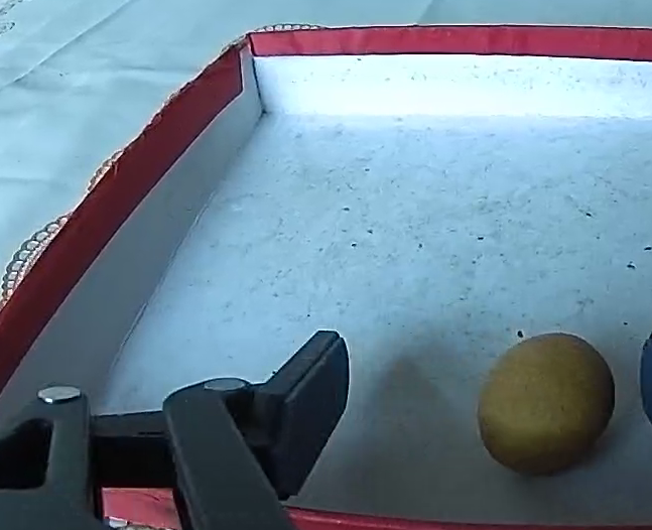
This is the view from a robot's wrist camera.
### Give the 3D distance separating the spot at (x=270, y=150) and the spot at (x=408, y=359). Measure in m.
I get 0.12 m.

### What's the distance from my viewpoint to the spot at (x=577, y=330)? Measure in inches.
About 7 in from the camera.

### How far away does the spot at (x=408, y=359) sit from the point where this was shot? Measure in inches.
Somewhere near 8 in.

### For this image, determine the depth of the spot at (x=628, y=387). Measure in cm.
Close to 17 cm.

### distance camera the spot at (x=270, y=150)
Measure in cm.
That's 28 cm.

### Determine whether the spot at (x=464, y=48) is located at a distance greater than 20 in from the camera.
No.

